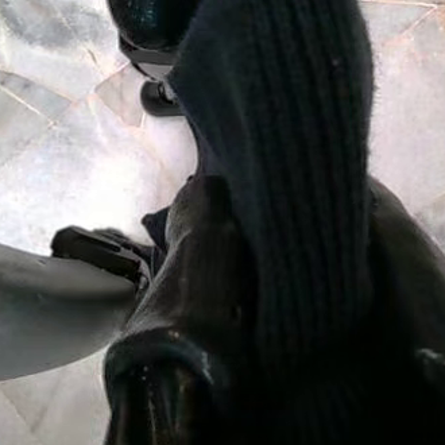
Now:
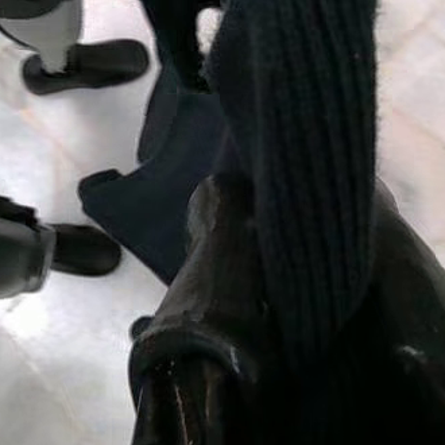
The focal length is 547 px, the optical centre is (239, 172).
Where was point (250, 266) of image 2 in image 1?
on the gripper
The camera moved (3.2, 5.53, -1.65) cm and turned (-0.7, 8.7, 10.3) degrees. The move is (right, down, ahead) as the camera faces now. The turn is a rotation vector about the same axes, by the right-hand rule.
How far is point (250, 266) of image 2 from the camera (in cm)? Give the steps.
In image 1: it moves with the camera, so can't triangulate
Depth ≈ 6.5 cm
